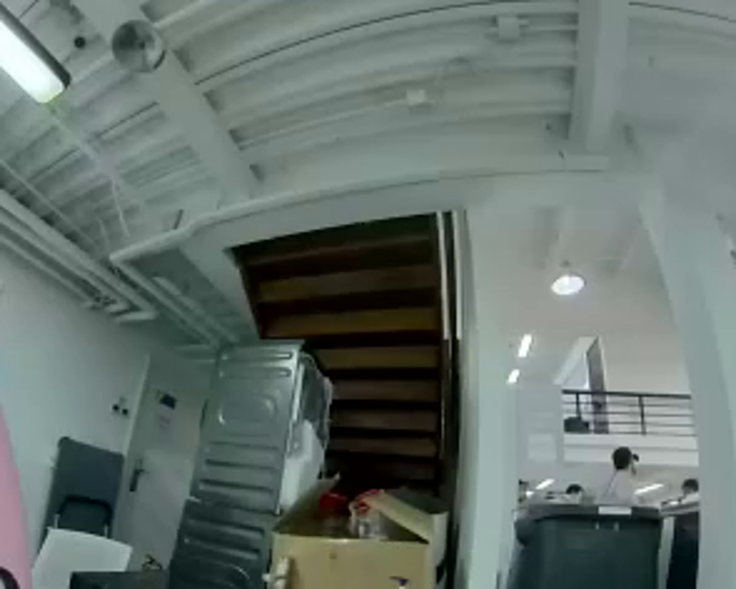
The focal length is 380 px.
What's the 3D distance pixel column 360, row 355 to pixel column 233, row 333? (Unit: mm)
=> It's about 1233 mm.
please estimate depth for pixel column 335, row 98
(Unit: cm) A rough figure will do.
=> About 177 cm from the camera.
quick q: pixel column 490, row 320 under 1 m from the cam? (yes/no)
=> No.
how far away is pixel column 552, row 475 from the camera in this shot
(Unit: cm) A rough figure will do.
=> Roughly 250 cm.
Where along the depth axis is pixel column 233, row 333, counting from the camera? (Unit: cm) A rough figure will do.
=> Maybe 316 cm.
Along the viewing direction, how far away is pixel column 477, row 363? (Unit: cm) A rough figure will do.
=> I'd say 159 cm.
